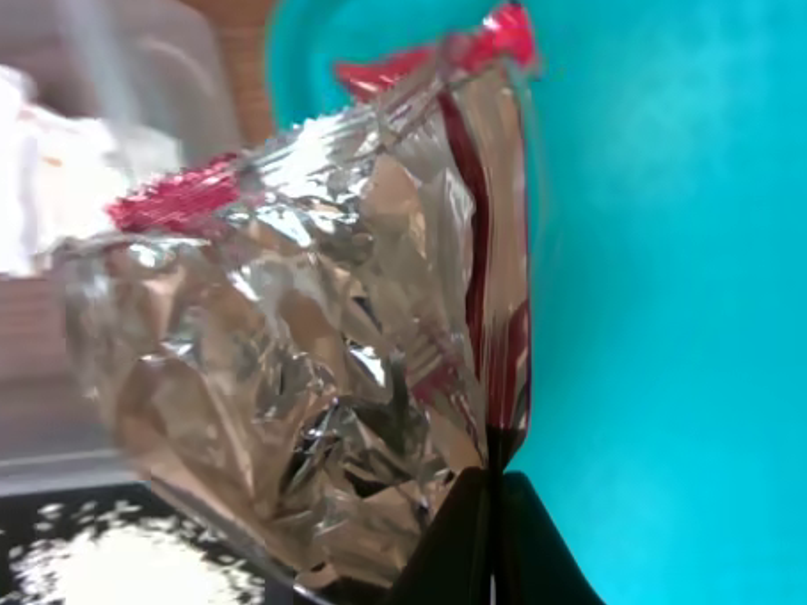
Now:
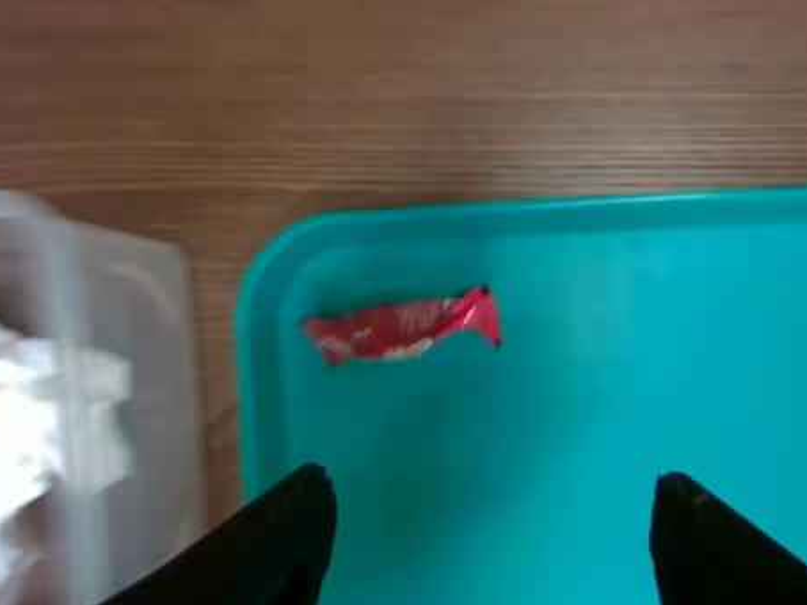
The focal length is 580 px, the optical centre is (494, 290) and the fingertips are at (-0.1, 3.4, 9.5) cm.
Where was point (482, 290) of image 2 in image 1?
[512, 4]
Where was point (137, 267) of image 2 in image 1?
[171, 44]
